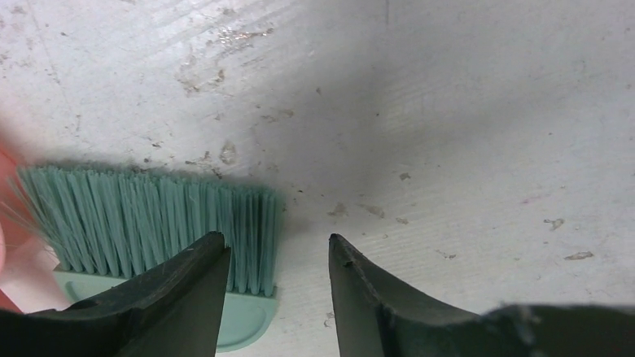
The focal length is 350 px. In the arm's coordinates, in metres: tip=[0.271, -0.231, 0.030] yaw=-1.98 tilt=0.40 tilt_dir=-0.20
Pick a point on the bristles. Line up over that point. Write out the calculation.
Bristles: at (148, 224)
Where the gripper would land: (280, 220)
Offset right in the picture ~ -0.063 m
Offset up in the picture ~ -0.005 m
Picture right, in the arm's axes = (cos(yaw), sin(yaw)) = (cos(-1.98), sin(-1.98)) = (-0.398, -0.917)
Picture up, in the arm's axes = (-sin(yaw), cos(yaw)) = (0.917, -0.398)
Move = offset right * picture right + offset up * picture up = -0.063 * (-0.398, -0.917) + (-0.005) * (0.917, -0.398) = (0.020, 0.060) m
Goal = tip + move = (0.271, -0.231) + (0.020, 0.060) = (0.291, -0.171) m
Length of the move = sqrt(0.020**2 + 0.060**2) = 0.063 m
Lined up before moving (within 0.02 m)? 0.063 >= 0.02, so no
